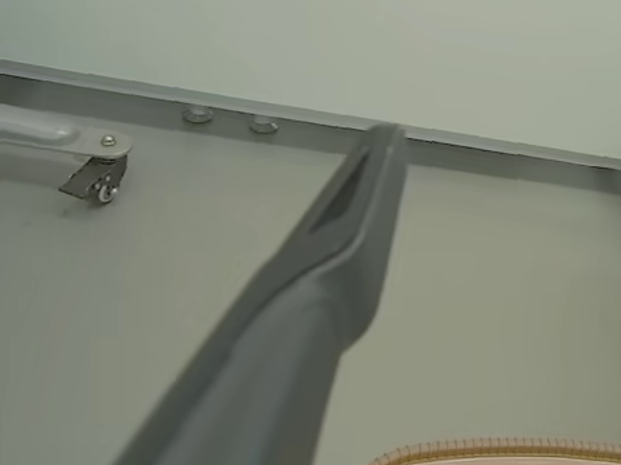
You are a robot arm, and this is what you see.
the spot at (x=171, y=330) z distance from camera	76.3 cm
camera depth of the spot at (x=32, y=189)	89.6 cm
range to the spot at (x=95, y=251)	83.2 cm
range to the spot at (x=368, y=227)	9.4 cm
